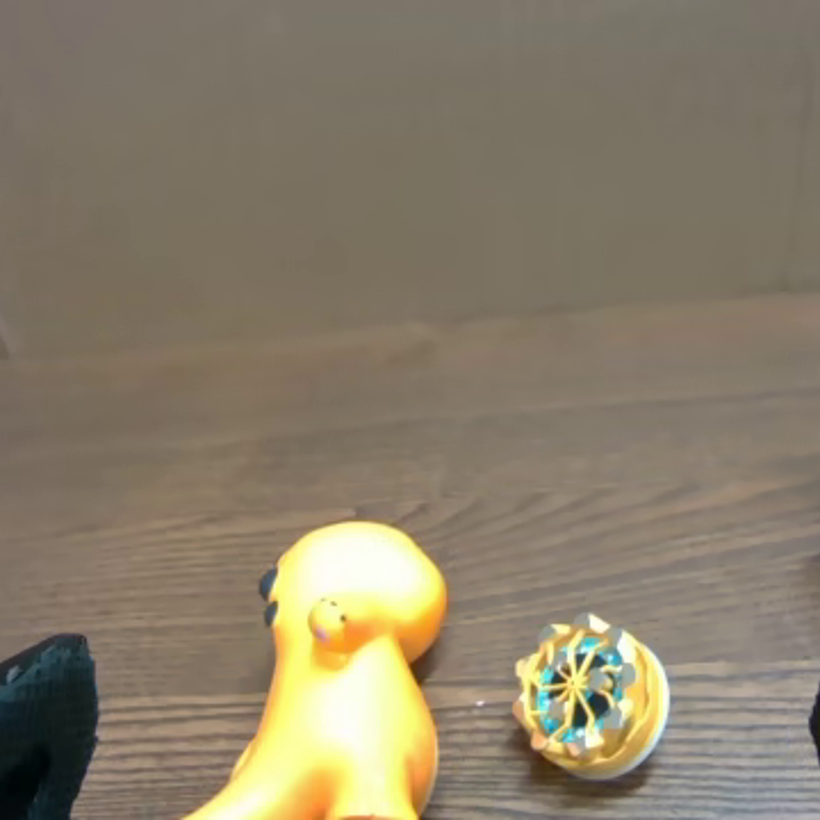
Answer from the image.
After the wrist spins the camera 180 degrees about its viewing axis, where does the small round gold toy at pixel (591, 707) appear, left or right? -> left
Compared with the orange dinosaur toy at pixel (338, 761), which side edge of the frame is the small round gold toy at pixel (591, 707) closer to, right or left? -> right
